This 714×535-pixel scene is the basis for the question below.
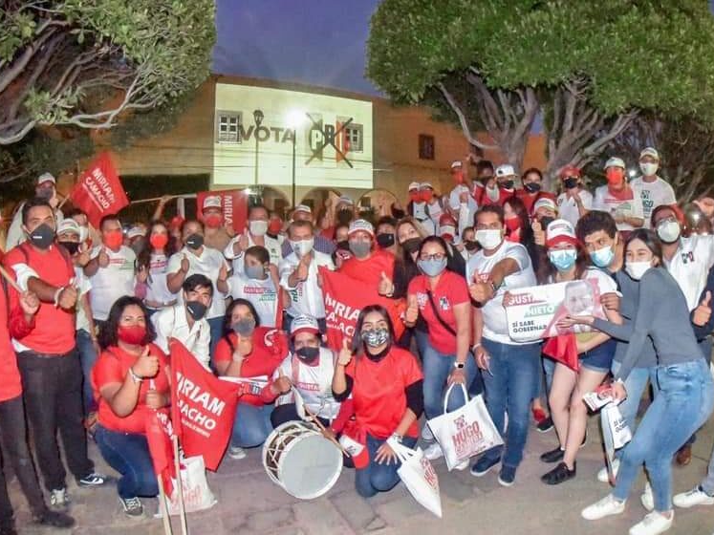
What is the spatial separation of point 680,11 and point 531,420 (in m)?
8.23

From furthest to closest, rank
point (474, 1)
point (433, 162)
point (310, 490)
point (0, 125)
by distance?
point (433, 162), point (474, 1), point (0, 125), point (310, 490)

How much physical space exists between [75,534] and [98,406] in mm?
868

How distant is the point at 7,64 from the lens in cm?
693

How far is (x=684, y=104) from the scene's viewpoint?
33.5 feet

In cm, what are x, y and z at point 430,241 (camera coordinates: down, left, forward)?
(-22, -61, 509)

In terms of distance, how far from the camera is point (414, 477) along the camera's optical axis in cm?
431

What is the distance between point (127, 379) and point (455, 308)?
251cm

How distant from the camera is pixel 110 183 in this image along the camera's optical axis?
7.46 m

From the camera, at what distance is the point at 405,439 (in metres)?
4.70

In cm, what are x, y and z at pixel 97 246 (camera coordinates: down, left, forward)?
(-22, 274, 651)

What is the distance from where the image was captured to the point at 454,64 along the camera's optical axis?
1043 cm

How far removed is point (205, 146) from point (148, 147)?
2505 millimetres

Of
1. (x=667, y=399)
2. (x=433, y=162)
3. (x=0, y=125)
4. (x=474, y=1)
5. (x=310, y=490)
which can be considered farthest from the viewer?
(x=433, y=162)

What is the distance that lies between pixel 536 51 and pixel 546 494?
6.88 m

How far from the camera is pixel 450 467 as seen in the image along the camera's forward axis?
477 centimetres

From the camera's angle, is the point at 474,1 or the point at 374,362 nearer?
the point at 374,362

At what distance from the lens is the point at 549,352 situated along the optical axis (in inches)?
186

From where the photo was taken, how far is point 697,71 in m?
10.1

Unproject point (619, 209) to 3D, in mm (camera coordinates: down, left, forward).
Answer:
(-673, -3058, 7203)

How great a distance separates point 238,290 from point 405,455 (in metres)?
2.79

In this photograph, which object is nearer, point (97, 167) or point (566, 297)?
point (566, 297)
